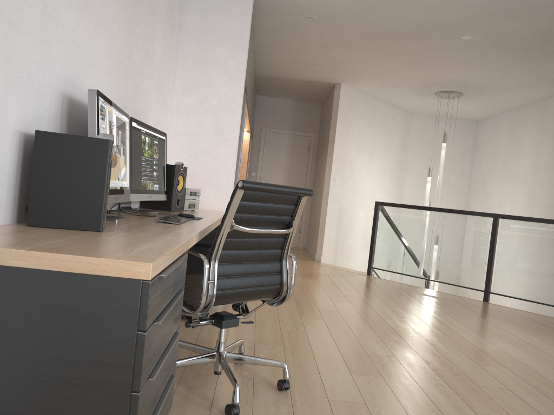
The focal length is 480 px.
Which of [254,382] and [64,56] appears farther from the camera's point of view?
[254,382]

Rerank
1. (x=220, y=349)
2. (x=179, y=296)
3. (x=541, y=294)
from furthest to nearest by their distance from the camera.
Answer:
(x=541, y=294)
(x=220, y=349)
(x=179, y=296)

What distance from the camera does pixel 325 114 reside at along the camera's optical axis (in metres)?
8.06

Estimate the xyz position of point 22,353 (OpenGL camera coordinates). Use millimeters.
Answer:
(-613, -352, -1157)

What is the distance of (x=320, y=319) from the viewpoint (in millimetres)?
3798

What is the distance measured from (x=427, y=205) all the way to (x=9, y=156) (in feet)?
20.7

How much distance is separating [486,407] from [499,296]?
5.57 m

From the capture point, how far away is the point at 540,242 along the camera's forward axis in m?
5.07

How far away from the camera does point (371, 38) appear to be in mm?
5066

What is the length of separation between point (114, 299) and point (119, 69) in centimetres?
183

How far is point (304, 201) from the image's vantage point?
228 centimetres

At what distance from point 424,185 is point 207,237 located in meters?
6.26

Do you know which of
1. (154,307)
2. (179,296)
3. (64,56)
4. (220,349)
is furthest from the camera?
(220,349)

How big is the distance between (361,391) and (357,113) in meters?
5.70

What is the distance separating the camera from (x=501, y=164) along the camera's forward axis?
7802 mm

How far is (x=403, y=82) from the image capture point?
6738 millimetres

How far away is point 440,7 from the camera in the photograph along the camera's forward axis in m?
4.12

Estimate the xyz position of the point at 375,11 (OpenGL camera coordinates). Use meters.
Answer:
(0.89, 1.78, -4.36)

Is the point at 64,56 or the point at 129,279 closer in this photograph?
the point at 129,279

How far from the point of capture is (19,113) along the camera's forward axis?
63.9 inches

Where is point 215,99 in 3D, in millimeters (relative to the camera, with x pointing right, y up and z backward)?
(-529, 935, -4136)

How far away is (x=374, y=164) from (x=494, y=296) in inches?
111

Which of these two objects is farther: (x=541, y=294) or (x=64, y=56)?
(x=541, y=294)
